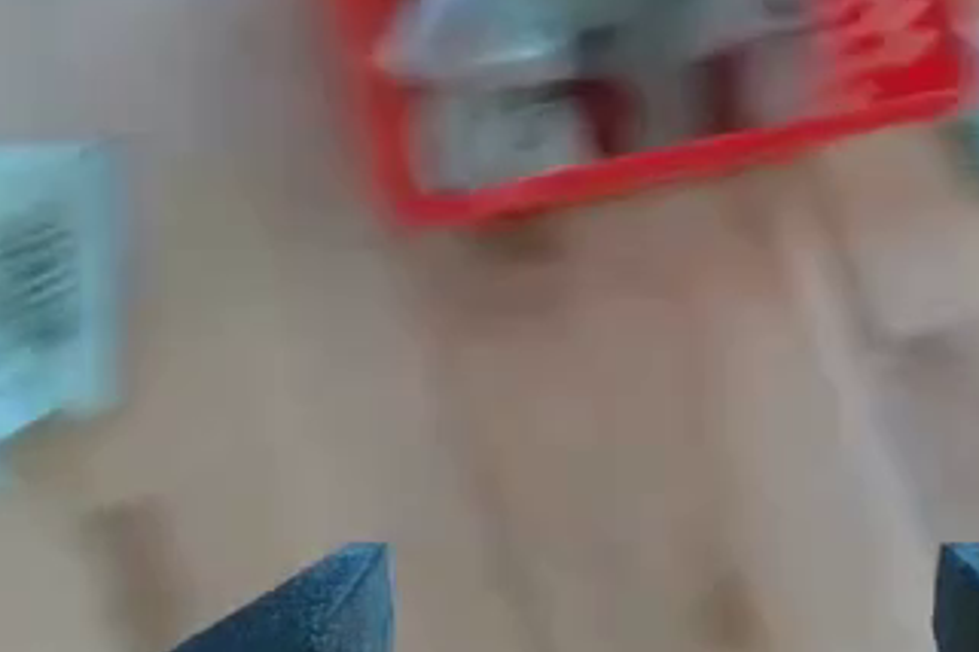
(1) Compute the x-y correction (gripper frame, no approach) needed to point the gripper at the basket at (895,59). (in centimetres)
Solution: right 5.4 cm, then up 5.2 cm
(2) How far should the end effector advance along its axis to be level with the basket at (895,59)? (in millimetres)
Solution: about 120 mm
